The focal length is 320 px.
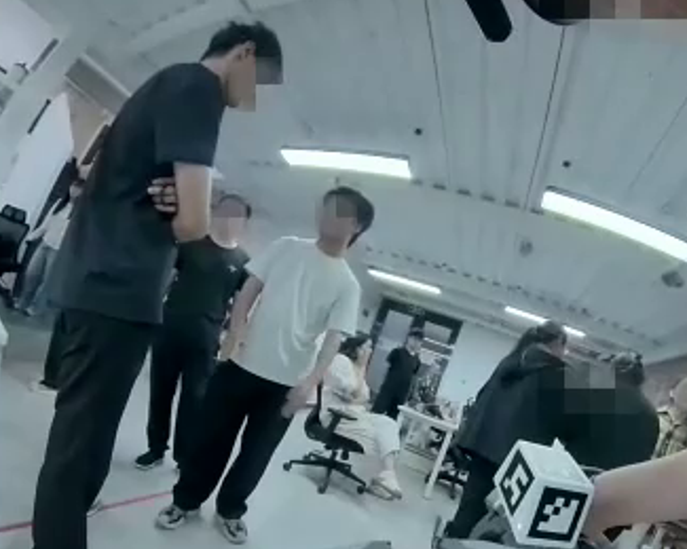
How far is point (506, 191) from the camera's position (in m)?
2.689

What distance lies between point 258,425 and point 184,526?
610mm

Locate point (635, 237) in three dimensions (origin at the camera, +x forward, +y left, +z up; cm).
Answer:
(168.1, -190.3, 40.2)

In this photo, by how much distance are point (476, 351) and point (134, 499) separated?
185.60 inches

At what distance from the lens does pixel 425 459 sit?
3159mm

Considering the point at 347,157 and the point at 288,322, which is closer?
the point at 288,322

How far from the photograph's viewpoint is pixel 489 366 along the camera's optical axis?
14.740ft

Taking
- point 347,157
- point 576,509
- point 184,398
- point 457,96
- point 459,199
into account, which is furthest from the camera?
point 459,199

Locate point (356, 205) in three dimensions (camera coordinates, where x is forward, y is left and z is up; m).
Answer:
(1.358, -0.048, 0.281)

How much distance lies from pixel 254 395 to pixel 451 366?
415.0 centimetres

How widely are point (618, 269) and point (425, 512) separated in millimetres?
3051

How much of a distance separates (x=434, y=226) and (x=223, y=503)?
3.527 metres

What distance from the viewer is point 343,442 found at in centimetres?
208.7

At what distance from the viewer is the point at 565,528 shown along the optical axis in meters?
0.173

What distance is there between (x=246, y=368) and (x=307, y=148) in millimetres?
2074

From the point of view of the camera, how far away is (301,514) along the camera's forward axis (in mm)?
1532

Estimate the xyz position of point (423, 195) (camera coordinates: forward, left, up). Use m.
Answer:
(3.387, -0.809, 0.854)

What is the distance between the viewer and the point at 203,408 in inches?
50.12

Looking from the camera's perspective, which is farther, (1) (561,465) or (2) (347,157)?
(2) (347,157)

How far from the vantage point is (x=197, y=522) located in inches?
45.96

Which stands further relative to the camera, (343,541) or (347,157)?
(347,157)

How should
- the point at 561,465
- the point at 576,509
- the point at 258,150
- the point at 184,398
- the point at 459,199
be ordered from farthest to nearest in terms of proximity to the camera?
1. the point at 258,150
2. the point at 459,199
3. the point at 184,398
4. the point at 561,465
5. the point at 576,509

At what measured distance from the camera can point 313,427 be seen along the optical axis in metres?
2.206
